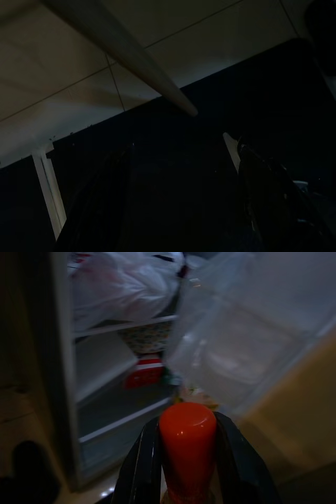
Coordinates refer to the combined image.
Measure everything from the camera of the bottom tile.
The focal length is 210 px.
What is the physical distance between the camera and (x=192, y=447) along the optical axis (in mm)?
83

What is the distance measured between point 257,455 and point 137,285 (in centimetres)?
34.9

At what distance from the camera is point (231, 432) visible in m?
0.081

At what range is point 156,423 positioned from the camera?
3.62 inches

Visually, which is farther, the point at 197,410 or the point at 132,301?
the point at 132,301

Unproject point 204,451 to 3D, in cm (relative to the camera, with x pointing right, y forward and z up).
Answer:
(1.4, 8.5, -3.1)

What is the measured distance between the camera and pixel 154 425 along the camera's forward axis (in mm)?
90

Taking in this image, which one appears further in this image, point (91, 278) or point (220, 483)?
point (91, 278)

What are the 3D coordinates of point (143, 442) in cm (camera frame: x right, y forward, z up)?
(-0.9, 8.0, -2.5)

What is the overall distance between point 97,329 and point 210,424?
15.59 inches

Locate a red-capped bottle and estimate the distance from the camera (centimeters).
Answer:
(187, 432), 8.2 centimeters

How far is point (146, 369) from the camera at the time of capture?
613 mm

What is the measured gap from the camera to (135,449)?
0.257 feet

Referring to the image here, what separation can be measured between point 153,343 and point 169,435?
55.0cm

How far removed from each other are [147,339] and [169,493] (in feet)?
1.699

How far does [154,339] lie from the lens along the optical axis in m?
0.615

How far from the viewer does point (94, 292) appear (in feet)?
1.109

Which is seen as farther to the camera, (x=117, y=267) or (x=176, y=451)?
(x=117, y=267)
